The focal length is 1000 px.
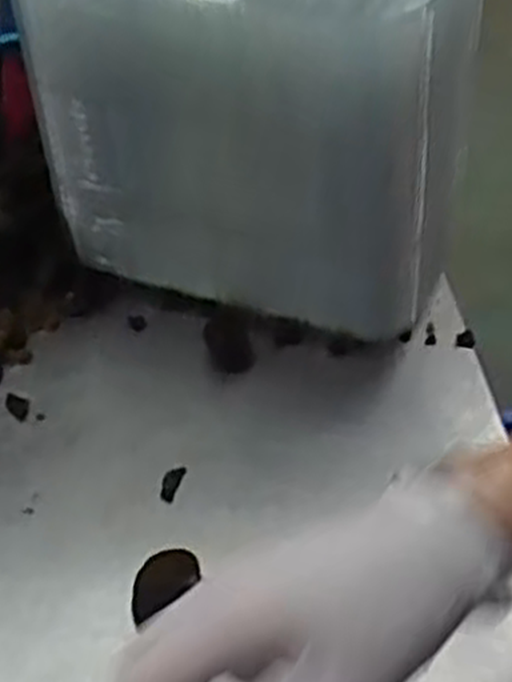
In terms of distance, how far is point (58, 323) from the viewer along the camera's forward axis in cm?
65.7

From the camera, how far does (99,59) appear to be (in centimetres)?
54.4

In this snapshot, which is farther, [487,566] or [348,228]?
[348,228]

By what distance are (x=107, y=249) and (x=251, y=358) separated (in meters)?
0.118

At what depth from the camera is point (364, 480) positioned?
0.530m

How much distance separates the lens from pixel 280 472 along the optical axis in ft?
1.759

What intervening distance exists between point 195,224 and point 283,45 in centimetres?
14.1

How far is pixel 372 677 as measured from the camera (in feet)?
1.027

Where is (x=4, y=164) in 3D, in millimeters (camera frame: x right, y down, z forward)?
(-167, -116, 672)

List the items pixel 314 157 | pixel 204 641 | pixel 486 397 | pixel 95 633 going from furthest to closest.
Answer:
pixel 486 397, pixel 314 157, pixel 95 633, pixel 204 641

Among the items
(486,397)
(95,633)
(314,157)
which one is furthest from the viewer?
(486,397)

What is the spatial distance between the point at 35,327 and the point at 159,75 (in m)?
0.204

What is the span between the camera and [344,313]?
0.620m

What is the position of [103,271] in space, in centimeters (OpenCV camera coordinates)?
(-9.9, -4.5, 65.6)

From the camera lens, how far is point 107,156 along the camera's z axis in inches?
23.39

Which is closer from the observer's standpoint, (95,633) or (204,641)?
(204,641)

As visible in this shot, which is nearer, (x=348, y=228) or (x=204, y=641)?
(x=204, y=641)

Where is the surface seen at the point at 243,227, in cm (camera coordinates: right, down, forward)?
(-0.8, -6.6, 59.5)

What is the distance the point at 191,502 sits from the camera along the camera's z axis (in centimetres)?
52.1

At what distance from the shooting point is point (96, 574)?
0.488m

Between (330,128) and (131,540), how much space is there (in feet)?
0.758

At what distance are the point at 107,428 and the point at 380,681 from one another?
0.943ft

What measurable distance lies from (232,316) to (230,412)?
0.082m
